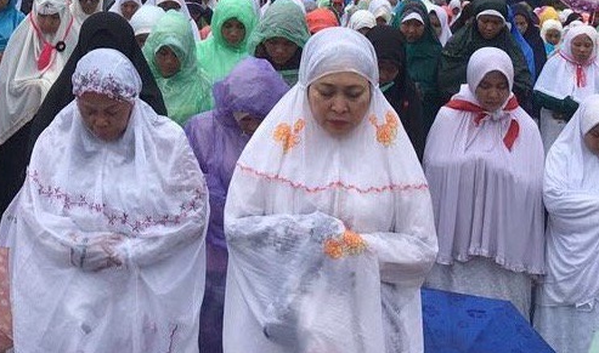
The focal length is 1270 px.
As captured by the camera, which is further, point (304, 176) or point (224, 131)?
point (224, 131)

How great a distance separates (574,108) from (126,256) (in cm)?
446

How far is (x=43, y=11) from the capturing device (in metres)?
7.28

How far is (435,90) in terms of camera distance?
7.69m

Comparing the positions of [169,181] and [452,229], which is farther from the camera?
[452,229]

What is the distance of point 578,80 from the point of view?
8.34 m

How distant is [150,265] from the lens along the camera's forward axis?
439 centimetres

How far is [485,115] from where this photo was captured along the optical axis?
5.84 meters

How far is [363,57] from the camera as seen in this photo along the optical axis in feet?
12.8

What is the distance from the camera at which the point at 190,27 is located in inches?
259

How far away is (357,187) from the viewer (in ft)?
12.7

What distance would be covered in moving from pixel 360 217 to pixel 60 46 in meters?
3.90

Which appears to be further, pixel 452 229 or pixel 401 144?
pixel 452 229

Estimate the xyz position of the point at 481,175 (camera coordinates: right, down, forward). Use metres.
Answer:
(0.82, -0.01, 5.71)

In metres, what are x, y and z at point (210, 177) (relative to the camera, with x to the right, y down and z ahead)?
(-0.35, 0.00, 5.10)

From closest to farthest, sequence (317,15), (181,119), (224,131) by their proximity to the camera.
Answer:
(224,131) → (181,119) → (317,15)

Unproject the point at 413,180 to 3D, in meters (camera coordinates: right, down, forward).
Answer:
(0.36, 0.01, 3.96)

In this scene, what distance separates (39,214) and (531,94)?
421cm

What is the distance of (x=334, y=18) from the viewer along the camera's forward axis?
9.03 m

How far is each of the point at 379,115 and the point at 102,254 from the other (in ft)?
3.42

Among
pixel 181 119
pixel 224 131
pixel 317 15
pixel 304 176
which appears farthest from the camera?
pixel 317 15

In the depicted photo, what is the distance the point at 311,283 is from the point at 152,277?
833 millimetres

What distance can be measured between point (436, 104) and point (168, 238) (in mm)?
3594
